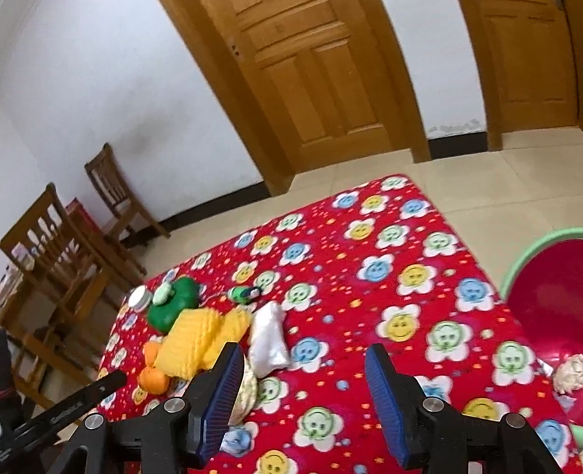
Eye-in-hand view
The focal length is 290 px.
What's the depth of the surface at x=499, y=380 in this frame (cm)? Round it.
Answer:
The surface at x=499, y=380 sits about 14cm away.
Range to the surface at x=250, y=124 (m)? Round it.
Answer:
I'd say 1.56m.
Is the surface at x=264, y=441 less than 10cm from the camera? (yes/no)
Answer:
no
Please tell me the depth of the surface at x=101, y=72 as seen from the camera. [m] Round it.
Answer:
That's 1.33m.
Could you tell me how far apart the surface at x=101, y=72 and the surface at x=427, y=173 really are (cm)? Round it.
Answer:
Roughly 207cm in a straight line.
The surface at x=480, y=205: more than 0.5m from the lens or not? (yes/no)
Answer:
yes
